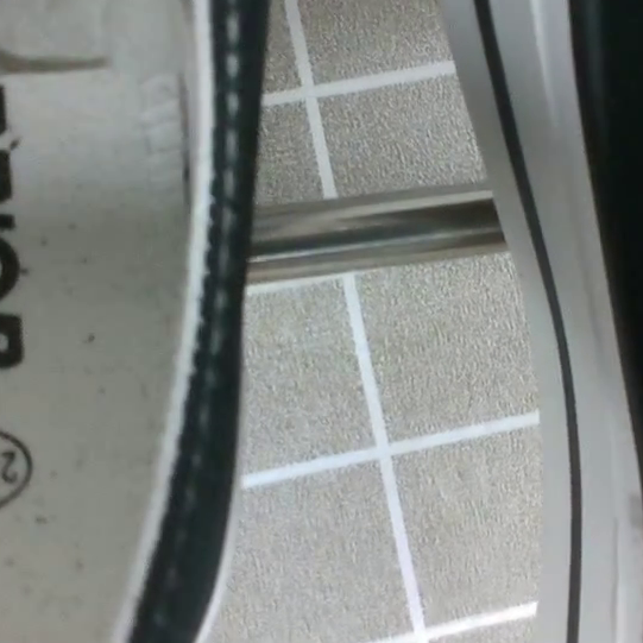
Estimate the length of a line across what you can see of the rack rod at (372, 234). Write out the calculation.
Actual size ≈ 1.7 cm
Edges: (368, 194), (377, 268)
Apparent size = √((377 - 368)² + (268 - 194)²) = 75 px
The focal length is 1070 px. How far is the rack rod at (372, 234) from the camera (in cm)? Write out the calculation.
Distance = focal length × actual size / apparent size = 1070 × 1.7 / 75 = 24.3 cm
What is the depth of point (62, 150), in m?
0.129
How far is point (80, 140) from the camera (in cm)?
12.9
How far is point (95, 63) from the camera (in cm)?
12.8
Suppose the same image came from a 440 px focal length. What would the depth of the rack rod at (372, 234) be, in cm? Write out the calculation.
Distance = focal length × actual size / apparent size = 440 × 1.7 / 75 = 10.0 cm
